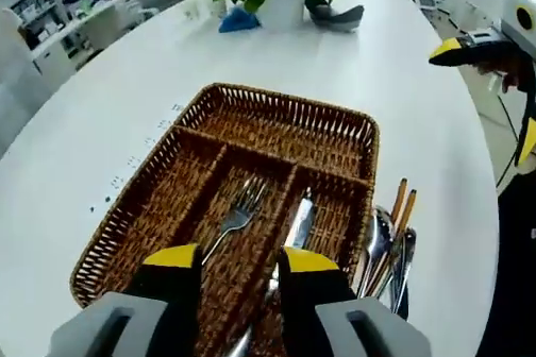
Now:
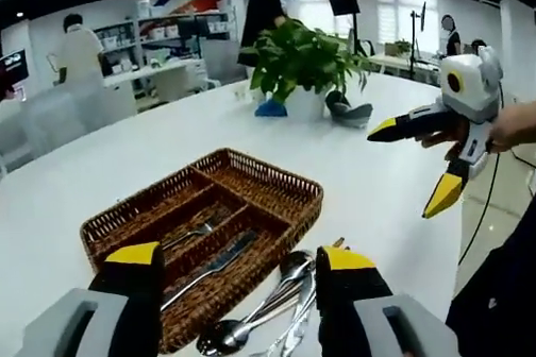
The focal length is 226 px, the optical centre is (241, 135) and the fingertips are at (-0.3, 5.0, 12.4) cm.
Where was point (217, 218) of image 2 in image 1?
[248, 196]
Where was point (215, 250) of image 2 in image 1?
[265, 248]
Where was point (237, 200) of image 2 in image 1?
[273, 163]
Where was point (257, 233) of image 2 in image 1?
[312, 202]
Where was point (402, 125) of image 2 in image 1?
[466, 49]
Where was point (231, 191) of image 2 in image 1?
[252, 150]
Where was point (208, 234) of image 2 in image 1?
[249, 226]
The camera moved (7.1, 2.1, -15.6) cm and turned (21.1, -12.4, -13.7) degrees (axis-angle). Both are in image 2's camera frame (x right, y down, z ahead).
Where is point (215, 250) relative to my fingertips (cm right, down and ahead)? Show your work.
Match in image 1: (265, 248)
Lens distortion: large, but it has little effect on this depth
Corrected for the turn = (265, 248) rotated by (-21.1, 12.4, 13.7) degrees = (282, 403)
Parallax in y = 403 - 250 = 153 px
Pixels from centre = 403 - 135 = 268 px
Depth = (focal length × move down - pixels from centre × move ahead) / parallax = (226 × 2.1 - 268 × (-15.6)) / 153 = (474.6 - (-4180.8)) / 153 = 4655.4 / 153 = 30.4 cm
Right of the camera ≈ -3.9 cm
Down from the camera ≈ 17.0 cm
Offset = (right, down, depth) - fingertips = (-3.9, 17.0, 30.4) - (-0.3, 5.0, 12.4) = (-3.6, 12.0, 18.0) cm
Would the fingertips close on that exact spot? no
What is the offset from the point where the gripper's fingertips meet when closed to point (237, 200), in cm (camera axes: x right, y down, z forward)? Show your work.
Match in image 1: (273, 163)
Lens distortion: small
Corrected for the turn = (273, 163) rotated by (-21.1, 12.4, 13.7) degrees = (313, 275)
Parallax in x = 313 - 237 = 76 px
Pixels from centre = 313 - 241 = 72 px
Depth = (focal length × move right - pixels from centre × move ahead) / parallax = (226 × 7.1 - 72 × (-15.6)) / 76 = (1604.6 - (-1123.2)) / 76 = 2727.8 / 76 = 35.9 cm
Right of the camera ≈ -0.6 cm
Down from the camera ≈ 10.5 cm
Offset = (right, down, depth) - fingertips = (-0.6, 10.5, 35.9) - (-0.3, 5.0, 12.4) = (-0.3, 5.5, 23.5) cm
Would the fingertips close on that exact spot? no
